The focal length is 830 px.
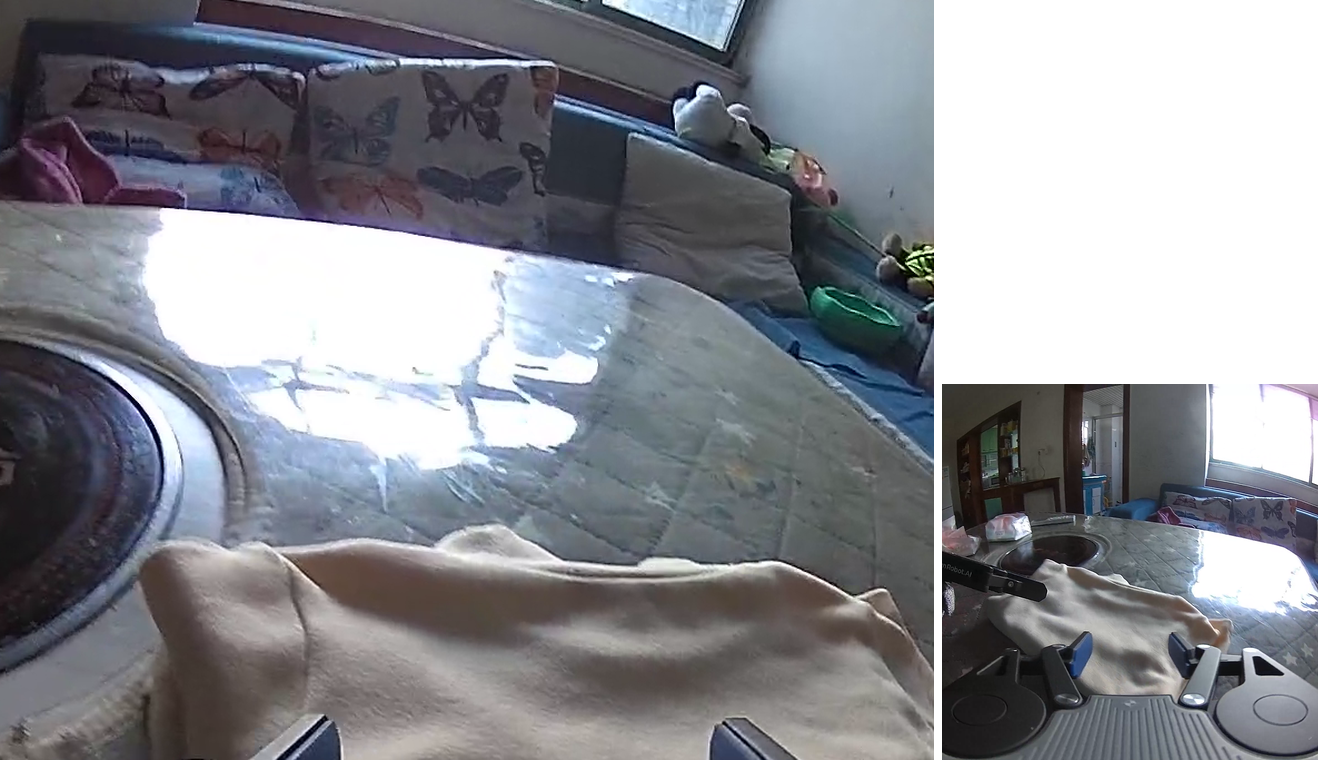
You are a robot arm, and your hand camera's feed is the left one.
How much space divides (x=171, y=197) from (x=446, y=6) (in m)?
1.532

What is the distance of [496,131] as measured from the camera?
1.930 m

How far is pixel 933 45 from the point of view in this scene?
85.89 inches

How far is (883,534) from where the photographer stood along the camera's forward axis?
1.349 ft

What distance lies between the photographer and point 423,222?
1872 mm

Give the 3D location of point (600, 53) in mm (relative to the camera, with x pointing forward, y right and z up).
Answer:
(2775, 447, 1184)

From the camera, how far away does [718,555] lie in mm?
341

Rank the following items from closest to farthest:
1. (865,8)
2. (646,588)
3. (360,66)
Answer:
(646,588) < (360,66) < (865,8)

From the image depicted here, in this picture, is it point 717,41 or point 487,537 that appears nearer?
point 487,537

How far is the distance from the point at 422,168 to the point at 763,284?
3.167ft

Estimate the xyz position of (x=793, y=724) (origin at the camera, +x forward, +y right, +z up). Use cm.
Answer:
(22.3, 10.0, -10.3)

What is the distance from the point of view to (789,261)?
7.449 feet

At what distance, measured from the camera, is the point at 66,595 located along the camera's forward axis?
229 millimetres

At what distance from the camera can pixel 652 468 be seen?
40.0 cm

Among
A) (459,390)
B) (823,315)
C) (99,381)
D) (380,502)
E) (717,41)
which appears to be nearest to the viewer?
(380,502)

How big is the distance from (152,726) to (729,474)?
12.82 inches

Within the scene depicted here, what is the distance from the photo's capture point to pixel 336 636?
201 millimetres

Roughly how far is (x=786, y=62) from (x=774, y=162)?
2.105 ft

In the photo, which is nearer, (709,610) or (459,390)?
(709,610)

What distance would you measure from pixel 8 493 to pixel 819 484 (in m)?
0.411

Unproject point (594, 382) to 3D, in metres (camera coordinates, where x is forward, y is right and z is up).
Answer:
(0.481, 0.074, -0.001)

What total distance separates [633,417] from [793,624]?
19.9cm

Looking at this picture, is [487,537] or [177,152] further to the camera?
[177,152]
